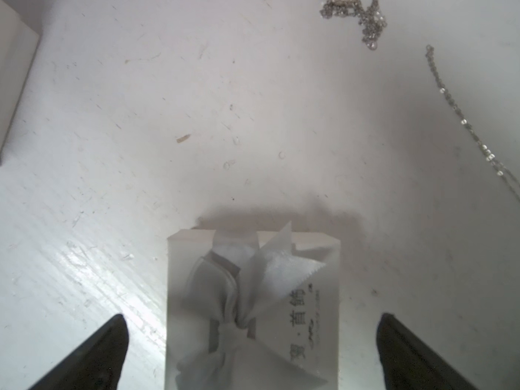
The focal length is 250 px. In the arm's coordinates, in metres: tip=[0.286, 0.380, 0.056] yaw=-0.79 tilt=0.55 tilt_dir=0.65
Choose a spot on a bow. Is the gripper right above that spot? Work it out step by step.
Bow: at (211, 289)
Going straight down, the gripper lands at: (253, 320)
Gap right in the picture ≈ -0.016 m
Gap up in the picture ≈ 0.011 m
Picture right, in the arm's axes = (cos(yaw), sin(yaw)) = (cos(-0.79), sin(-0.79)) = (0.704, -0.710)
Picture up, in the arm's axes = (-sin(yaw), cos(yaw)) = (0.710, 0.704)
Move = gap right * picture right + gap up * picture up = -0.016 * (0.704, -0.710) + 0.011 * (0.710, 0.704) = (-0.003, 0.019) m
Goal = tip + move = (0.286, 0.380) + (-0.003, 0.019) = (0.283, 0.399) m
Distance to move = sqrt((-0.003)^2 + 0.019^2) = 0.019 m
Lined up (within 0.02 m)? 0.019 < 0.02, so yes
